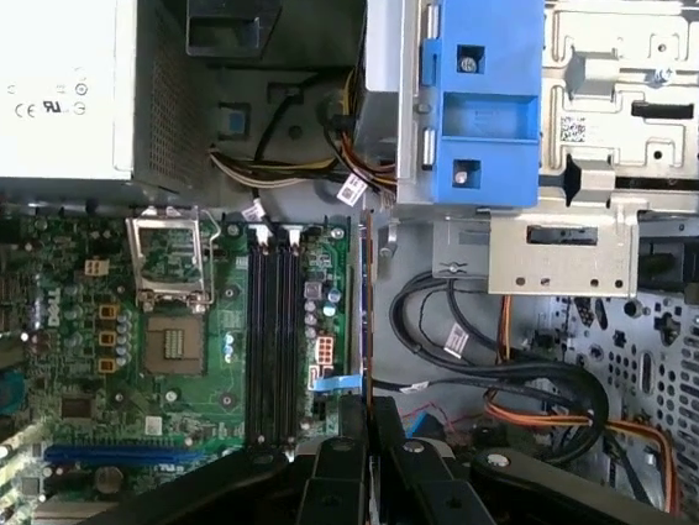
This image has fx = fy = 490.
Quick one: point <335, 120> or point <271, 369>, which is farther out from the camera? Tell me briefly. It would be point <271, 369>.
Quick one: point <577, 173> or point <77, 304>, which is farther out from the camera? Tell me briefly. It would be point <77, 304>.
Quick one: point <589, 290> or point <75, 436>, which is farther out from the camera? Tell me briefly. It would be point <75, 436>.
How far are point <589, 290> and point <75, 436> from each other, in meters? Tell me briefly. Looks like 0.339 m.
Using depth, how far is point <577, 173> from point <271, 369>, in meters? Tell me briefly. About 0.228 m.
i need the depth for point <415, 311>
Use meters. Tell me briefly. Roughly 0.359 m.
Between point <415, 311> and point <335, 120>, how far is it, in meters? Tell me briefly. Just about 0.154 m.
